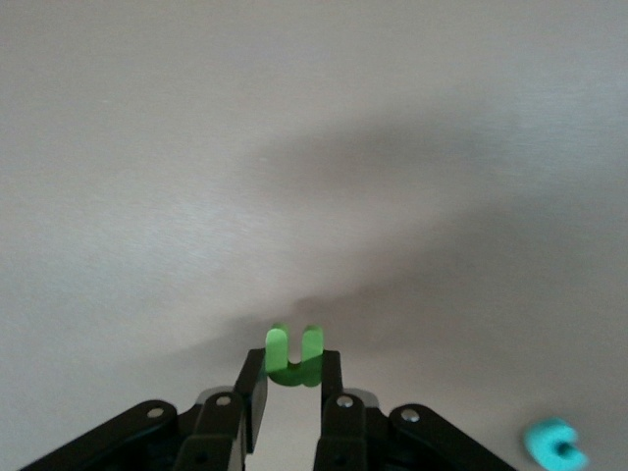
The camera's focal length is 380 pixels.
The z-distance from the camera to the U-shaped green letter at (279,354) is 14.9 cm.
In camera coordinates, point (202,162) has a depth of 18.2 cm.
The camera's distance to point (200,26) comes out to 17.6 cm.
